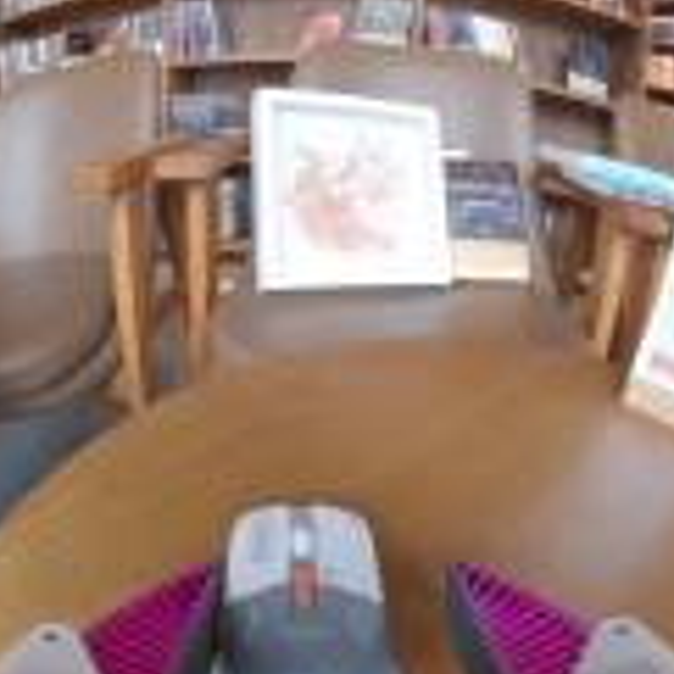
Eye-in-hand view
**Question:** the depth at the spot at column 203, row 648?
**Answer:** Its depth is about 4.3in.

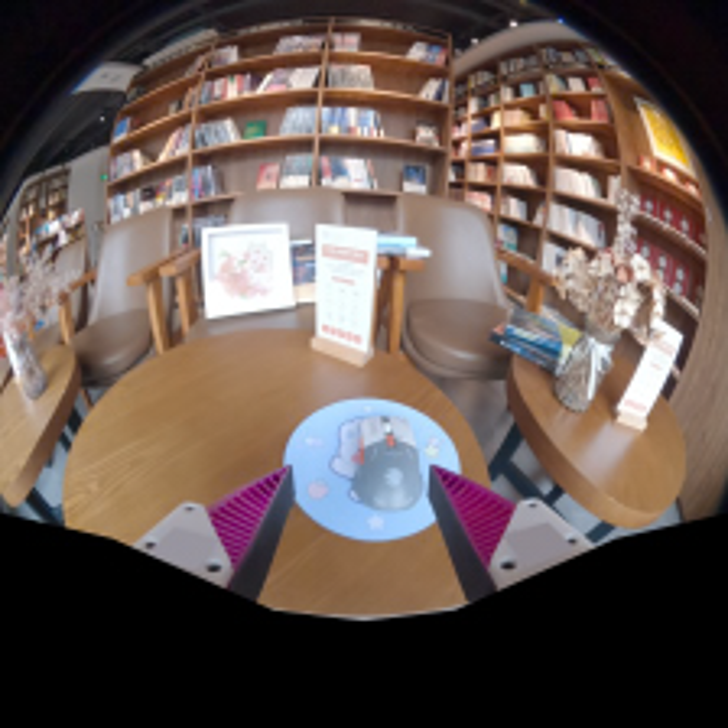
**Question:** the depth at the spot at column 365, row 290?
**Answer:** Its depth is about 16.1in.

